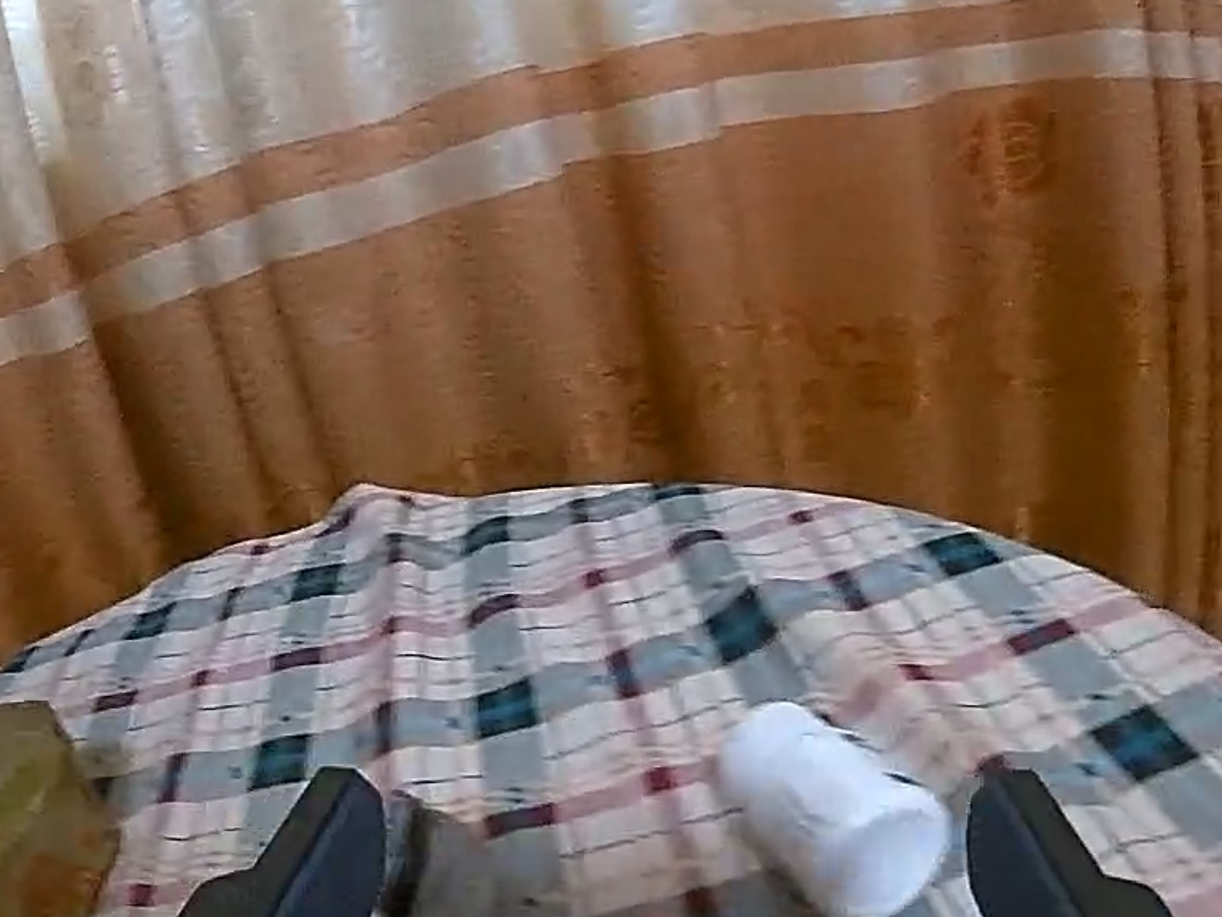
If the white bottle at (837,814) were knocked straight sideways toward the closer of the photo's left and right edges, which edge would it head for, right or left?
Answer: Right.
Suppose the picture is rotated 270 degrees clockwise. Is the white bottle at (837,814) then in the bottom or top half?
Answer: Top.
